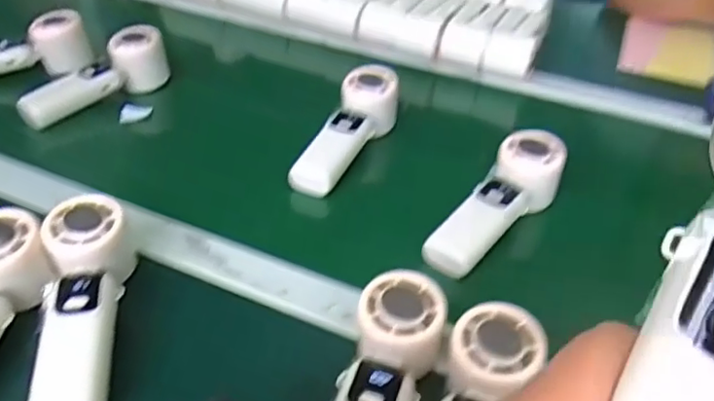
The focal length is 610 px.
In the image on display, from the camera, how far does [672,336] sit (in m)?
0.16

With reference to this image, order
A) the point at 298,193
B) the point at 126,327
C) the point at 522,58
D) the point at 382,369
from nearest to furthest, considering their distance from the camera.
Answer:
the point at 382,369, the point at 126,327, the point at 298,193, the point at 522,58

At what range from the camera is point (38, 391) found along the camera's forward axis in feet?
1.21

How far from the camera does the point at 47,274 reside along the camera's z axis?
435 millimetres

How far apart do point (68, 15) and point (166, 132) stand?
6.90 inches

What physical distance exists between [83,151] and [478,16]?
52.0 centimetres

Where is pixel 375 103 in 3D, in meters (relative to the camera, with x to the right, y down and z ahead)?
(0.019, -0.099, 0.625)

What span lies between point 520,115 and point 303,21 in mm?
312

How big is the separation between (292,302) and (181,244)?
11.0cm

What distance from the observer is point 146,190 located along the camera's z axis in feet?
2.28

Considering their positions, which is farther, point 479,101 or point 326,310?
point 479,101

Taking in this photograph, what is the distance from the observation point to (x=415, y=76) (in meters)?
0.79

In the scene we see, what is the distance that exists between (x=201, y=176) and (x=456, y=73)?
341mm

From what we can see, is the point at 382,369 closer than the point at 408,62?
Yes

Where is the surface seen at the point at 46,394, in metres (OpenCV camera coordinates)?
(-0.187, 0.117, 0.368)

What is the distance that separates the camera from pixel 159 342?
409 mm

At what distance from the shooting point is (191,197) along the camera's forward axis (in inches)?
28.79

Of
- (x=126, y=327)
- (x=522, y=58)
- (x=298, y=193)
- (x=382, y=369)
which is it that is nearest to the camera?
(x=382, y=369)

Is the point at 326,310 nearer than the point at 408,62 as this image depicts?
Yes

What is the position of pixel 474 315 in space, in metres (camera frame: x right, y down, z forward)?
(0.074, 0.073, 0.386)

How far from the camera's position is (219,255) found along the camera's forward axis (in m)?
0.49

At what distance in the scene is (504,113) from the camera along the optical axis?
0.77 meters

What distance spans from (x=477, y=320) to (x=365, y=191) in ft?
0.98
